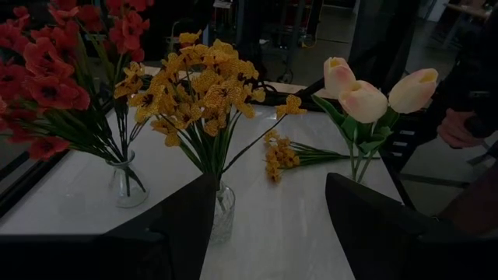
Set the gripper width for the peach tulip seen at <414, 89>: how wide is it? approx. 2.9 centimeters
